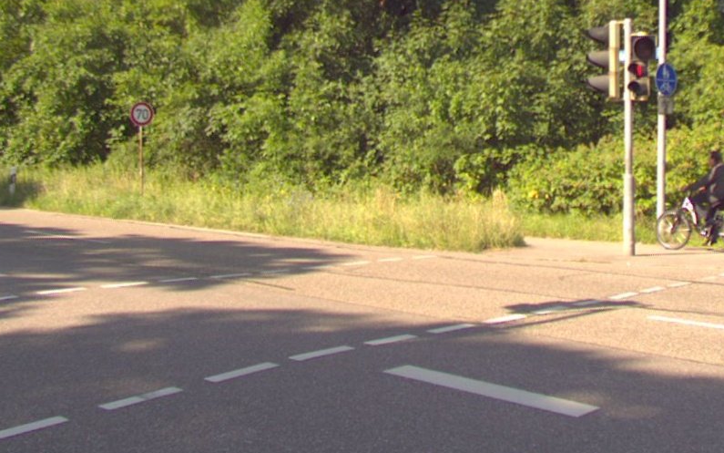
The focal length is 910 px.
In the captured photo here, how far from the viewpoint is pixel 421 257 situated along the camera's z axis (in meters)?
13.8

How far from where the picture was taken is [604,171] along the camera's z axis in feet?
59.4

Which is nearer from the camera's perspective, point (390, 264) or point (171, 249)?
point (390, 264)

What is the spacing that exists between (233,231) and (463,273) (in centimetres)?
746

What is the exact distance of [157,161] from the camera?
1308 inches

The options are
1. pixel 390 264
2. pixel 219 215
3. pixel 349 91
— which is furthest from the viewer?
pixel 349 91

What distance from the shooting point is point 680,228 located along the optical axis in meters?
15.0

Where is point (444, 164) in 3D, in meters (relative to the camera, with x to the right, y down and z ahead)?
(2.02, -1.46, 21.77)

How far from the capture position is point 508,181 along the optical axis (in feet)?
74.6

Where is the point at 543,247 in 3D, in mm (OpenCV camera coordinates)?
(3216, 344, 15976)

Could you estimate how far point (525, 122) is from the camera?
2043 cm

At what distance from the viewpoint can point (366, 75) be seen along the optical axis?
26.3m

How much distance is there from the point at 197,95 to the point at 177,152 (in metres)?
3.19

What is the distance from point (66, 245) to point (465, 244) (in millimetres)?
6346

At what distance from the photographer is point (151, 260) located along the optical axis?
12656 millimetres

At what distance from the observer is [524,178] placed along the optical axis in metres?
20.3

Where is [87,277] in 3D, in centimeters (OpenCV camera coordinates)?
(-310, 54, 1061)

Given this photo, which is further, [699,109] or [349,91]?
[349,91]

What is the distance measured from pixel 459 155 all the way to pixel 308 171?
4.84m

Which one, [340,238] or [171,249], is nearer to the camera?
[171,249]

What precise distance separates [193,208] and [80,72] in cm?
1710

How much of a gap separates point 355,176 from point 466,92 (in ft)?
12.4

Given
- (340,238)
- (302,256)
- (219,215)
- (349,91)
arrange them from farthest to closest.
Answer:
(349,91), (219,215), (340,238), (302,256)
